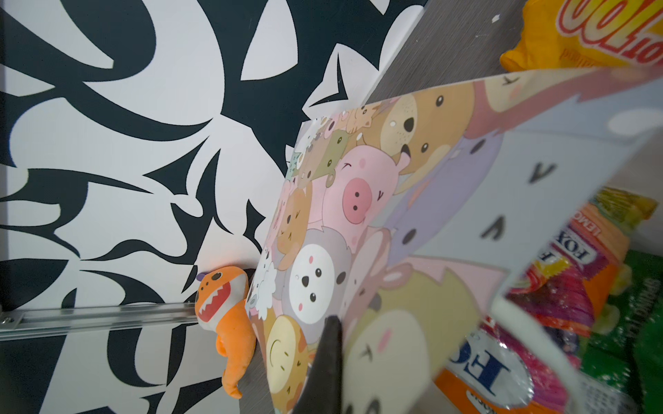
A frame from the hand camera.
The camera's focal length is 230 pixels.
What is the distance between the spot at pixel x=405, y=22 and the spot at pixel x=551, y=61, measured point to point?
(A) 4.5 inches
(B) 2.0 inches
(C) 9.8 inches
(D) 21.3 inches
(C) 9.8 inches
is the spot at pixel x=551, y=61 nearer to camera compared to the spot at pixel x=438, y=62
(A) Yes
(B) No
(A) Yes
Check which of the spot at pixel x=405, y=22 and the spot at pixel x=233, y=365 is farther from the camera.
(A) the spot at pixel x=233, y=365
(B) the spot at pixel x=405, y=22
(A) the spot at pixel x=233, y=365
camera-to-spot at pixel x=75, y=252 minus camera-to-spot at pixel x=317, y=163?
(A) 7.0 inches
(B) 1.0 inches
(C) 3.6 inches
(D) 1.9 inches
(A) 7.0 inches
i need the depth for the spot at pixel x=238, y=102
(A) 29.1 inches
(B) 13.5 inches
(B) 13.5 inches
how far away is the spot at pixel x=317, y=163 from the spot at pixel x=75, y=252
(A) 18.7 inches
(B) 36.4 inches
(A) 18.7 inches
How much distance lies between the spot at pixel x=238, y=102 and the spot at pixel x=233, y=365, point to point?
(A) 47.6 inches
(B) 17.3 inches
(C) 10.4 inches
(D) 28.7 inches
(B) 17.3 inches
